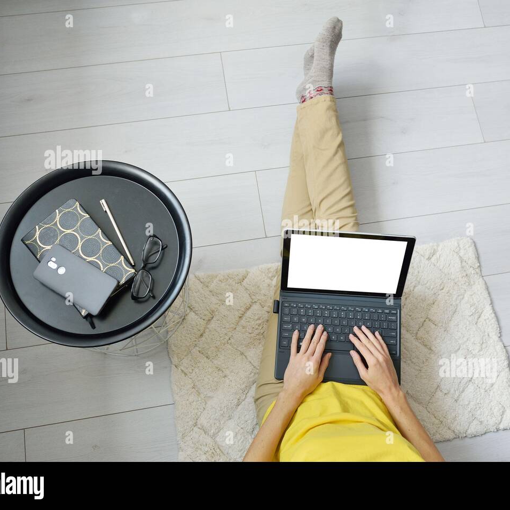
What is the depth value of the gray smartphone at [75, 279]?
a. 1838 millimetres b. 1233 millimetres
b.
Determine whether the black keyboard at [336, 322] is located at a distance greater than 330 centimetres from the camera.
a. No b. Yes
a.
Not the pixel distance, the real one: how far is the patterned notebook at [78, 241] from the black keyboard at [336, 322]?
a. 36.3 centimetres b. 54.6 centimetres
b.
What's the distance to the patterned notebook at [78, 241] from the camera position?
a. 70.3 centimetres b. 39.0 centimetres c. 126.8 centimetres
c.
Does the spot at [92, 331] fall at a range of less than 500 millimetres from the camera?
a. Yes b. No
b.
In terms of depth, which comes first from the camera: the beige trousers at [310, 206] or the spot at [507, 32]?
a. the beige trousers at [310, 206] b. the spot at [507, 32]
a.
